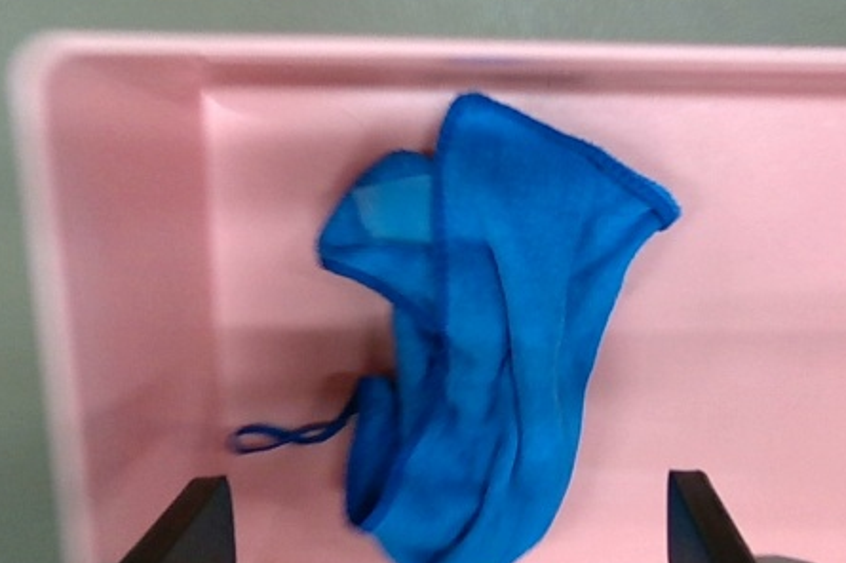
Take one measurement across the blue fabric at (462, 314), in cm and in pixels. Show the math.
Actual span ≈ 16.6 cm
Opposite edges: (373, 534), (540, 124)
Apparent span = √((540 - 373)² + (534 - 124)²) = 443 px
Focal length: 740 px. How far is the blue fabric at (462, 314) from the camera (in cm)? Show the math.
Distance from the camera = focal length · actual span / apparent span = 740 · 16.6 / 443 = 27.7 cm
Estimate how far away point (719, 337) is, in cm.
30.8
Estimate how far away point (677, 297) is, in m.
0.304
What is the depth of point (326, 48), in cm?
19.3
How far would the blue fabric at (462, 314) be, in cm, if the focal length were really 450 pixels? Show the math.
Distance from the camera = focal length · actual span / apparent span = 450 · 16.6 / 443 = 16.9 cm
